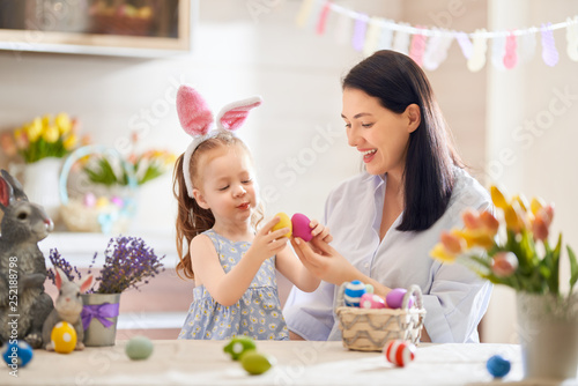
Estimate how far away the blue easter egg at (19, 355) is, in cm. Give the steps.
Edges: (1, 354), (33, 354)
Real size ≈ 5.4 cm
Size in pixels = 33 - 1 = 32 px
Focal length ≈ 730 px
Depth = focal length · real size / size in pixels = 730 · 5.4 / 32 = 123.2 cm
